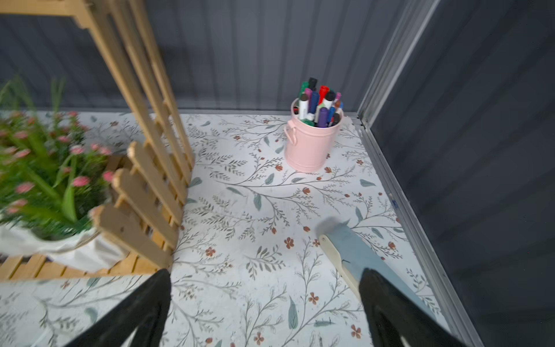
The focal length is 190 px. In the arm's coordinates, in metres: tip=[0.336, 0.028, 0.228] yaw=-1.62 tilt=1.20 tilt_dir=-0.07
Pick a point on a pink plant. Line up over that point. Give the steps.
Pink plant: pixel (81, 181)
Going straight down, the gripper lands at: (261, 330)
Offset right in the picture ≈ -0.217 m
Offset up in the picture ≈ 0.115 m
Picture right, in the arm's axes = (cos(yaw), sin(yaw)) = (cos(-1.62), sin(-1.62)) = (-0.049, -0.999)
Picture up, in the arm's axes = (-sin(yaw), cos(yaw)) = (0.999, -0.049)
Move = offset right * picture right + offset up * picture up = -0.217 * (-0.049, -0.999) + 0.115 * (0.999, -0.049) = (0.126, 0.211) m
Goal = tip + move = (0.336, 0.028) + (0.126, 0.211) = (0.462, 0.239) m
Distance to move = sqrt(0.126^2 + 0.211^2) = 0.246 m
Lined up already (within 0.02 m)? 0.246 >= 0.02, so no
